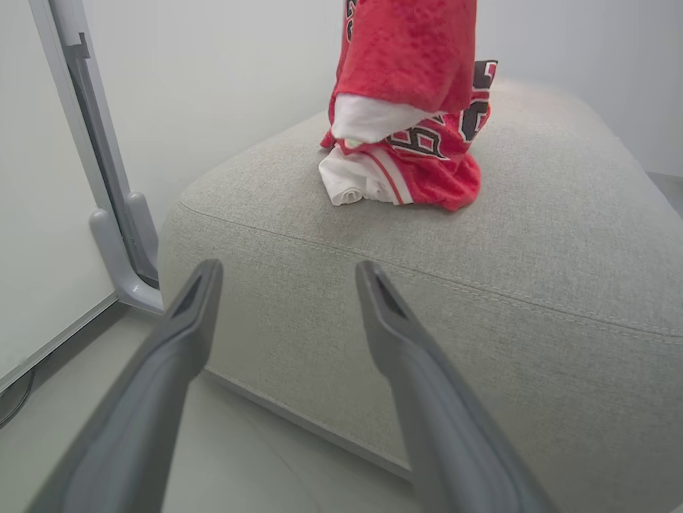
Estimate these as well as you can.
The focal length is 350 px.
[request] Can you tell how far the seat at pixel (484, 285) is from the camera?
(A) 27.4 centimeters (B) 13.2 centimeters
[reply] A
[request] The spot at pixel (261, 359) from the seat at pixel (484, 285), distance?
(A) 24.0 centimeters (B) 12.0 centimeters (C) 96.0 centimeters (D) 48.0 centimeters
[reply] A
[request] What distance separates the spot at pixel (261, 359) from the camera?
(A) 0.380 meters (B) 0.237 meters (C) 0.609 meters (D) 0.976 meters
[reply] A
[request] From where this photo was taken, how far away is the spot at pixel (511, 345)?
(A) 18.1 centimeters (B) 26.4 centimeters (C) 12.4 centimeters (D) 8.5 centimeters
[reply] B
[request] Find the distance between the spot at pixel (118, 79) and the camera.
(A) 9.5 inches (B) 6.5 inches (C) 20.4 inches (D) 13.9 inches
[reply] C
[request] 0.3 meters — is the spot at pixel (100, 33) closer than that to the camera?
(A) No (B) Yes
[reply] A
